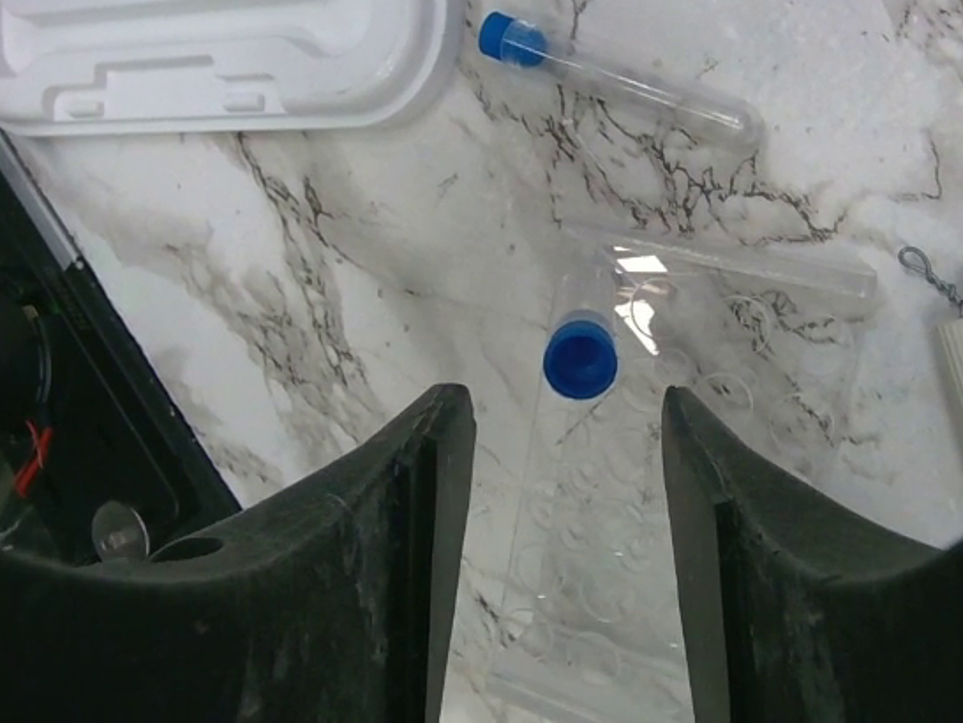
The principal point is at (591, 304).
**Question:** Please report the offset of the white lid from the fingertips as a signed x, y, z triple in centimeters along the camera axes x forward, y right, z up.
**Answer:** (9.3, -10.0, 10.9)

